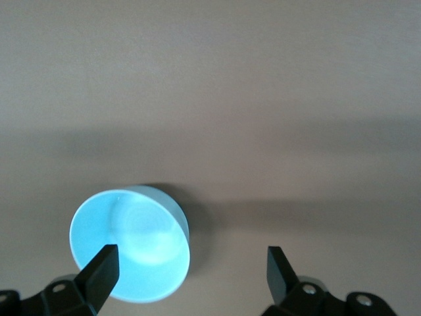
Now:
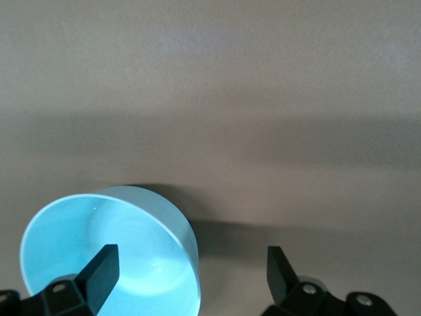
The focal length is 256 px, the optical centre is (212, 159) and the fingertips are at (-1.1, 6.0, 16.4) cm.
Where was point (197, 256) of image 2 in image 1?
[189, 235]
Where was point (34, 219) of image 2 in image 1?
[76, 213]
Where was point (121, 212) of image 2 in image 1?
[136, 202]
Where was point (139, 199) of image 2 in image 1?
[151, 193]
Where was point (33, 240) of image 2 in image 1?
[76, 227]
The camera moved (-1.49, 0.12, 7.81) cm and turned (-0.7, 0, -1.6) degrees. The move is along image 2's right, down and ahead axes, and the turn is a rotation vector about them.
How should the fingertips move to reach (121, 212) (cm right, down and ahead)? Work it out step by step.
Match in image 1: (136, 202)
Lens distortion: small, but there's too little parallax to triangulate reliably
Depth: about 19.2 cm
Right of the camera = (x - centre x) * depth / focal length = (121 - 212) * 19.2 / 256 = -6.8 cm
Down from the camera = (y - centre y) * depth / focal length = (212 - 159) * 19.2 / 256 = 4.0 cm
From the fingertips = (right, down, depth) - fingertips = (-6.8, 4.0, 19.2) - (-1.1, 6.0, 16.4) = (-5.7, -2.0, 2.8) cm
Would the fingertips close on that exact spot? no
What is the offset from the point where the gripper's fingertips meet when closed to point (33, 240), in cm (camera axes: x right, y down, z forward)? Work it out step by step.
Match in image 1: (76, 227)
Lens distortion: small
Corrected for the turn = (76, 227) rotated by (0.7, 0, 1.6) degrees = (75, 220)
Disparity in x = 75 - 33 = 42 px
Pixels from centre = 75 - 212 = -137 px
Depth = (focal length * move right - pixels from centre * move ahead) / disparity = (256 * (-1.49) - (-137) * 7.81) / 42 = (-381.44 - (-1069.97)) / 42 = 688.53 / 42 = 16.4 cm
Right of the camera: about -11.6 cm
Down from the camera: about 5.3 cm
From the fingertips = (right, down, depth) - fingertips = (-11.6, 5.3, 16.4) - (-1.1, 6.0, 16.4) = (-10.5, -0.7, 0.0) cm
Would the fingertips close on that exact spot? no
